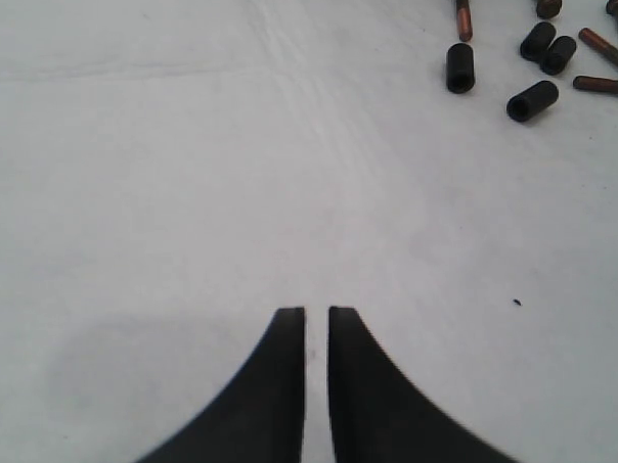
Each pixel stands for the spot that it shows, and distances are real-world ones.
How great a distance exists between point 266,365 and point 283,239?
6.15 inches

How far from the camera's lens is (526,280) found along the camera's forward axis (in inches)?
10.22

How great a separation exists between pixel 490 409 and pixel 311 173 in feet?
0.465

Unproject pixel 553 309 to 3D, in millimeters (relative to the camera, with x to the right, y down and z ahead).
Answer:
(120, 38, 253)

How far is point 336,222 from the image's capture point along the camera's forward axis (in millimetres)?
257

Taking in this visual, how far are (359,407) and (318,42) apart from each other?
312 mm

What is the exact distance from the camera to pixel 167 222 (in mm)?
237

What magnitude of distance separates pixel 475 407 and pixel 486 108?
0.676 feet

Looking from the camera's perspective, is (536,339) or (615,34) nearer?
(536,339)

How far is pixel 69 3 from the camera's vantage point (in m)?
0.315

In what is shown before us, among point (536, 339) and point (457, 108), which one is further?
point (457, 108)

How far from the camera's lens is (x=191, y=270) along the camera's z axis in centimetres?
22.6

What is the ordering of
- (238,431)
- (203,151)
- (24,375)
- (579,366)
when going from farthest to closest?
(203,151) → (579,366) → (24,375) → (238,431)

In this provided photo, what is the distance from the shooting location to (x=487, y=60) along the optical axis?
0.376m

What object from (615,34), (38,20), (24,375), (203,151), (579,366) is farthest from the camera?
(615,34)

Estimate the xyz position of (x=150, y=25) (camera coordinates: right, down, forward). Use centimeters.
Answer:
(-10.1, -13.2, 32.0)

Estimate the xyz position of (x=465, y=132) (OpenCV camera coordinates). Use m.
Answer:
(0.099, -0.063, 0.320)

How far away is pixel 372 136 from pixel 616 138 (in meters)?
0.181

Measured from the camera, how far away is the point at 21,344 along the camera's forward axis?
0.194 m

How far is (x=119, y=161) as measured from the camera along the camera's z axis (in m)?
0.252

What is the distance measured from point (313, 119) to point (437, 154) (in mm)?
77

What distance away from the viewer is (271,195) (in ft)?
0.849

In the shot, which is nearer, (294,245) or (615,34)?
(294,245)
